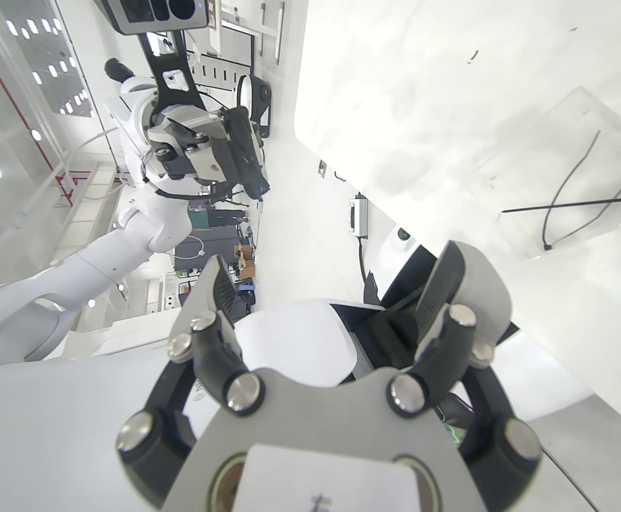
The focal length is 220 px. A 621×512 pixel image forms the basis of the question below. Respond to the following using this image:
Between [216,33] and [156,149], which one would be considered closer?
[156,149]

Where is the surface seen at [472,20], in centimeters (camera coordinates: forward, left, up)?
(22.5, -14.9, 22.8)

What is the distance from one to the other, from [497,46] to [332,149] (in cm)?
30.4

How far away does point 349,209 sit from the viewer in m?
1.44

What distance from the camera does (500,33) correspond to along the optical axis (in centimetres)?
20.7

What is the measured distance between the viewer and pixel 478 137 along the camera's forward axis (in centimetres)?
23.5

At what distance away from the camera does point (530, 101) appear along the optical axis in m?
0.20

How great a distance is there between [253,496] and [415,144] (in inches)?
13.55

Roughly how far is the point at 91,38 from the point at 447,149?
7.77m

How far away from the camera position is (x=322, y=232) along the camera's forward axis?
76.85 inches

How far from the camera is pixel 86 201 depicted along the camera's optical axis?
210.94 inches

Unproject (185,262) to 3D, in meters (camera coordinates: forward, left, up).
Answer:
(4.542, 3.031, -0.482)

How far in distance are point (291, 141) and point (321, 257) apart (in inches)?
50.39

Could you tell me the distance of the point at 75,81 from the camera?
480.2 centimetres

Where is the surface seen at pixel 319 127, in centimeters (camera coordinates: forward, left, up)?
(50.5, 2.3, 26.2)

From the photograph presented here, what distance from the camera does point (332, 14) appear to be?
419 millimetres

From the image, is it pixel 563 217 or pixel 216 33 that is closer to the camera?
pixel 563 217

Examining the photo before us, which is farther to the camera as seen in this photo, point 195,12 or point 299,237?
point 299,237

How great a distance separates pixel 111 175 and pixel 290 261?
20.910 ft

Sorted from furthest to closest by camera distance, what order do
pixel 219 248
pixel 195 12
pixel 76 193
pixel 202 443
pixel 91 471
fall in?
pixel 76 193, pixel 219 248, pixel 91 471, pixel 195 12, pixel 202 443

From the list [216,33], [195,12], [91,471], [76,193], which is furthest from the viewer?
[76,193]

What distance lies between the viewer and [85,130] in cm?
530.2

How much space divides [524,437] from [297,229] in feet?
8.04
